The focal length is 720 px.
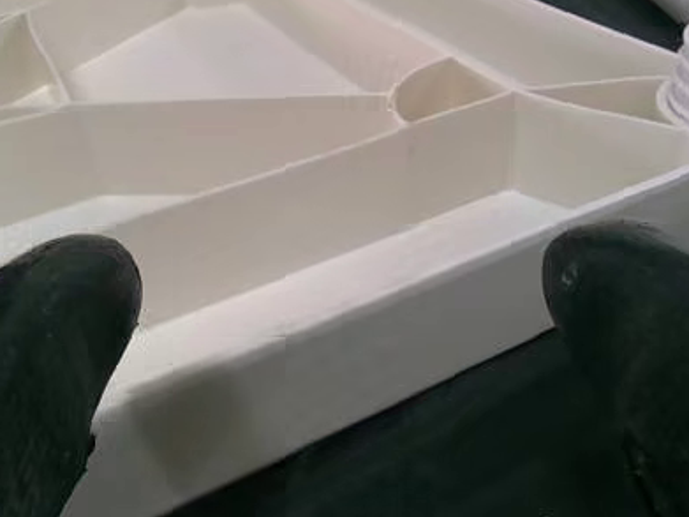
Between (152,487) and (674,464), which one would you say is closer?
(674,464)

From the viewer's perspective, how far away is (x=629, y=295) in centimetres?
8.4

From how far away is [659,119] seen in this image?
0.177 metres

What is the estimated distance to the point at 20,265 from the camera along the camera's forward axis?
82 millimetres

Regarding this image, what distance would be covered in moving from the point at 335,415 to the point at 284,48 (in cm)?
20.3

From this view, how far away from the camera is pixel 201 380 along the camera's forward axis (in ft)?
0.410

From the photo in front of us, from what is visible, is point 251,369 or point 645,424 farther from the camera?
point 251,369

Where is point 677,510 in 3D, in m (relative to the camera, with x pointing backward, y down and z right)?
(-0.076, 0.025, 0.033)

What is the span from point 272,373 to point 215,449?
20 mm

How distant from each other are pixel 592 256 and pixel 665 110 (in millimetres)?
102

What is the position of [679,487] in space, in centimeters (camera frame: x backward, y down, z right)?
(-7.5, 2.2, 3.3)

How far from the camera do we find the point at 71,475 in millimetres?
77

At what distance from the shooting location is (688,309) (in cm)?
7.7

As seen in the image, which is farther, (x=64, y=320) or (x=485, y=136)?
(x=485, y=136)

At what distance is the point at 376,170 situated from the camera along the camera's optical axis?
0.175 meters

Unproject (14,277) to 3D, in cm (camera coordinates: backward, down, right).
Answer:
(-7.8, 0.2, -3.7)

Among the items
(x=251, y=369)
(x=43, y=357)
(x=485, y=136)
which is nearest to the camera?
(x=43, y=357)

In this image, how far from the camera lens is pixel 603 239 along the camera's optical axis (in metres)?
0.093

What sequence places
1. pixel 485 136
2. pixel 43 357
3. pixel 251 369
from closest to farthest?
1. pixel 43 357
2. pixel 251 369
3. pixel 485 136

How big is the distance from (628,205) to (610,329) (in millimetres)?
64

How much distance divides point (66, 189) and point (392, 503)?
12.2cm

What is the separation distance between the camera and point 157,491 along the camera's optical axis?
13.7 centimetres

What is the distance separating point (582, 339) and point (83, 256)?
6.4 centimetres
